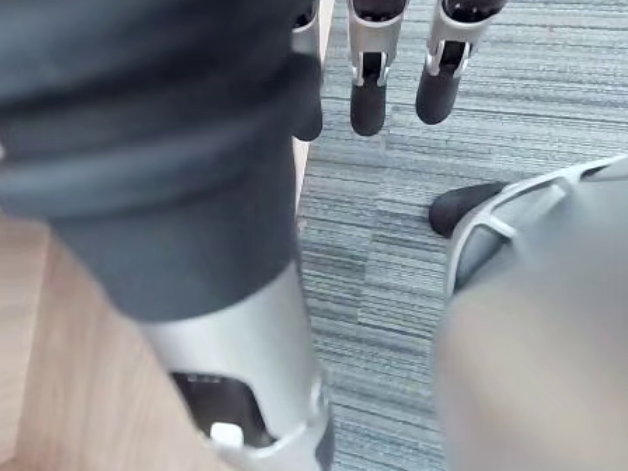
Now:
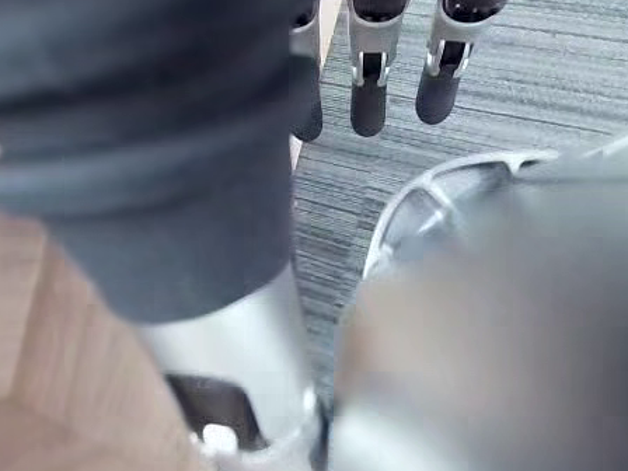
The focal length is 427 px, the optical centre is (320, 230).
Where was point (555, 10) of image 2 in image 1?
[550, 4]
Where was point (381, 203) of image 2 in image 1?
[395, 214]
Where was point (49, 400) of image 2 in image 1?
[59, 458]
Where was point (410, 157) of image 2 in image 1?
[419, 164]
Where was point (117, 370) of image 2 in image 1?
[131, 418]
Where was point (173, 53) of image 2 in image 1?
on the gripper
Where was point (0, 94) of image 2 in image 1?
on the gripper
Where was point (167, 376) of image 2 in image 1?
on the gripper
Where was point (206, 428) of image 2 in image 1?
on the gripper
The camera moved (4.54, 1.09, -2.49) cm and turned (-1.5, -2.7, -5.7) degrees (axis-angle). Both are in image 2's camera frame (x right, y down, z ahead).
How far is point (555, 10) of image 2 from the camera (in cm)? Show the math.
Match in image 1: (550, 4)
Lens distortion: small
With the camera's turn undone = (550, 4) rotated by (1.5, 2.7, 5.7) degrees = (603, 9)
Parallax in x = 603 − 555 = 48 px
Pixels from centre = 603 − 320 = 283 px
Depth = (focal length × move right − pixels from centre × move ahead) / parallax = (427 × 4.54 − 283 × (-2.49)) / 48 = (1938.58 − (-704.67)) / 48 = 2643.25 / 48 = 55.1 cm
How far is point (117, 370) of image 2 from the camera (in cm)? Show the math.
Match in image 1: (131, 418)
Lens distortion: small
With the camera's turn undone = (131, 418) rotated by (1.5, 2.7, 5.7) degrees = (140, 383)
Parallax in x = 140 − 117 = 23 px
Pixels from centre = 140 − 320 = -180 px
Depth = (focal length × move right − pixels from centre × move ahead) / parallax = (427 × 4.54 − (-180) × (-2.49)) / 23 = (1938.58 − 448.2) / 23 = 1490.38 / 23 = 64.8 cm
